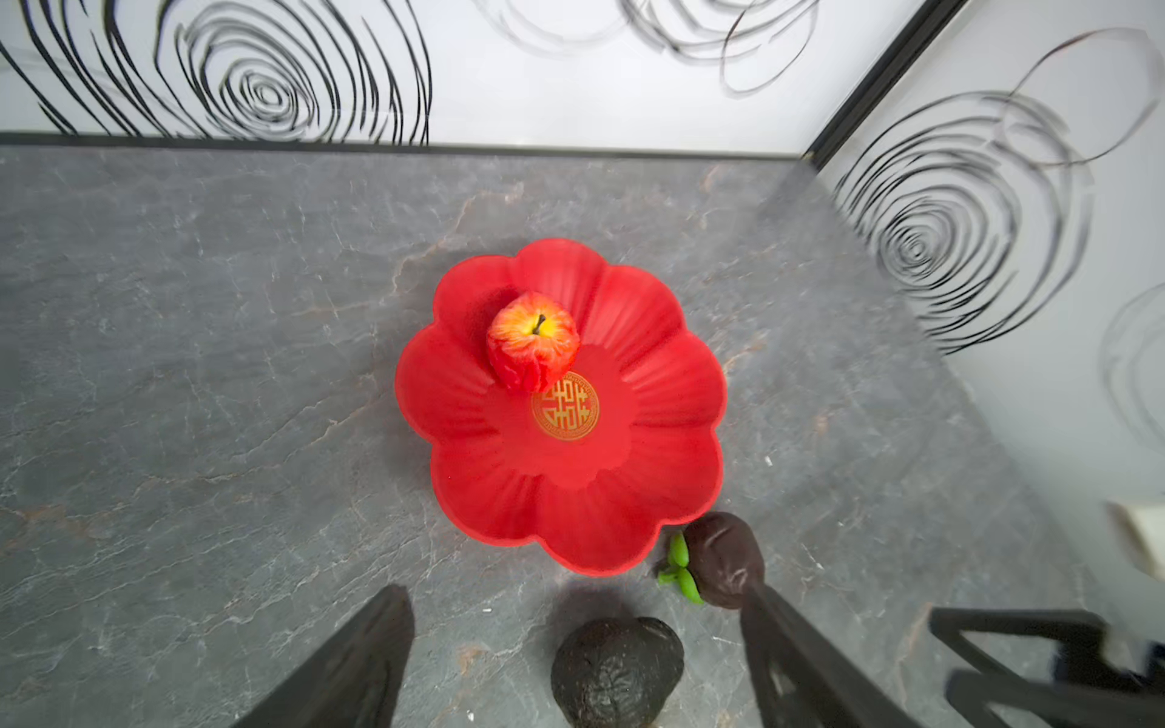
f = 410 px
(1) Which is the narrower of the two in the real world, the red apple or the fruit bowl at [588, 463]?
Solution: The red apple.
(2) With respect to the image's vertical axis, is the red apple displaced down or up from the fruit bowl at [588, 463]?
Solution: Up.
